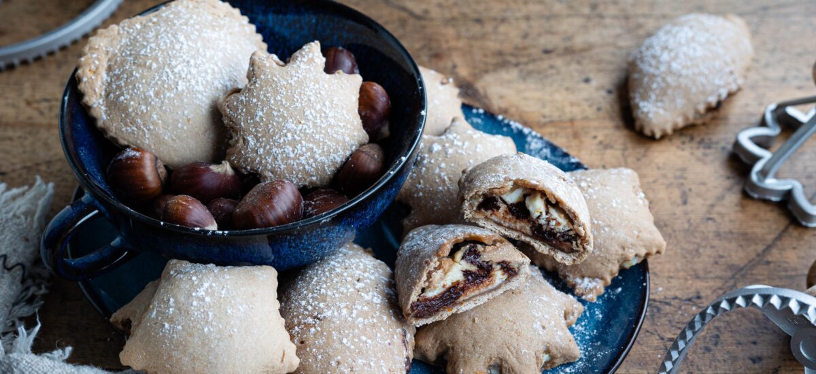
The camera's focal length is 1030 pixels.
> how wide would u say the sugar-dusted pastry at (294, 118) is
6.0 cm
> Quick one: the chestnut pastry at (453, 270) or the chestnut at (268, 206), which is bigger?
The chestnut pastry
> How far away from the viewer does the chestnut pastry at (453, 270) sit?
44.3 cm
